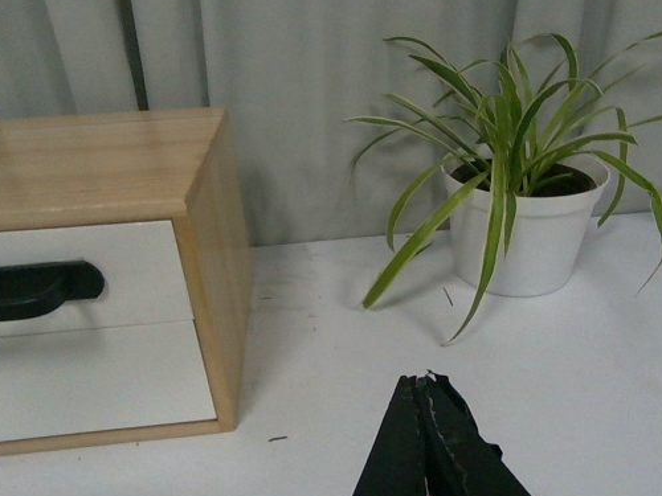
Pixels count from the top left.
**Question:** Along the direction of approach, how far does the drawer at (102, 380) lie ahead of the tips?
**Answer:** It's 8.8 inches.

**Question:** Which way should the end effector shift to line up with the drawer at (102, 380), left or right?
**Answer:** Left, judging by the image.

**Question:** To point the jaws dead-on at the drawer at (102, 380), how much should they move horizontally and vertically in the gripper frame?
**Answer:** Move the gripper 7.7 inches to the left and 7.9 inches down.

